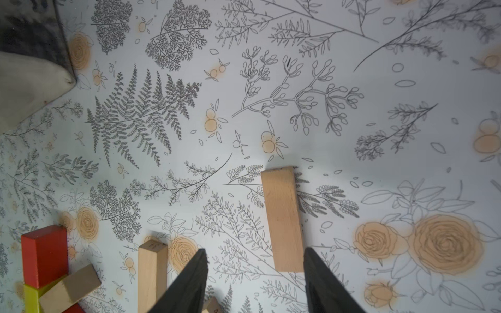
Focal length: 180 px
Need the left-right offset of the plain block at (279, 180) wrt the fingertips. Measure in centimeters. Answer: Right by 2.0 centimeters
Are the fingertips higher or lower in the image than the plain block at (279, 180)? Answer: Lower
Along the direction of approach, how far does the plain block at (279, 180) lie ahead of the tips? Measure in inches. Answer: 2.1 inches
